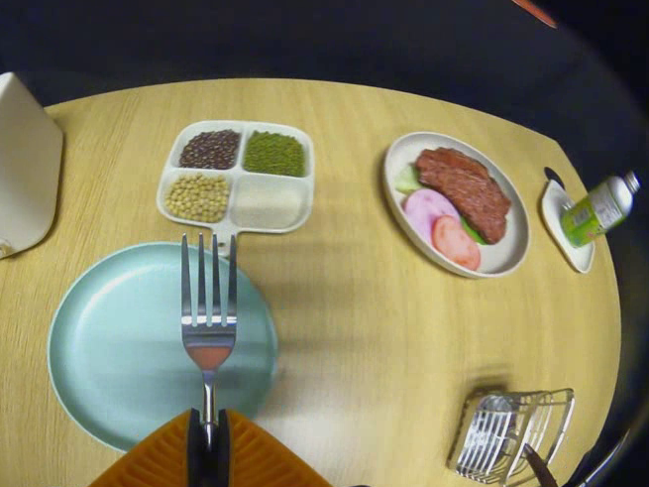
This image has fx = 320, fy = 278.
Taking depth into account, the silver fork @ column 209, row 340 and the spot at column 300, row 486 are 9.0cm apart.
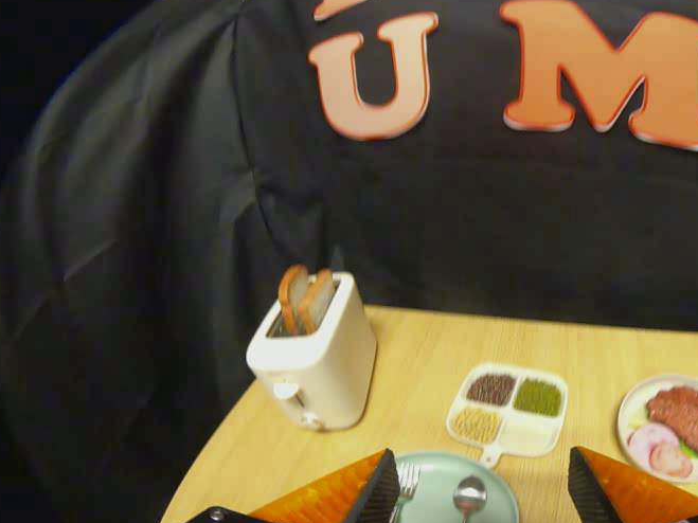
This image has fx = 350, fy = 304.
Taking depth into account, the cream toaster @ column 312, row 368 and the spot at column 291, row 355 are 3.3cm apart.
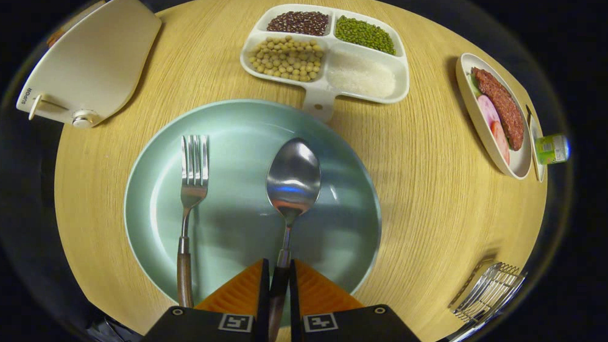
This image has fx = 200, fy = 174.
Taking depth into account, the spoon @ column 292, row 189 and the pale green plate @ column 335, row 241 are 6.2cm apart.
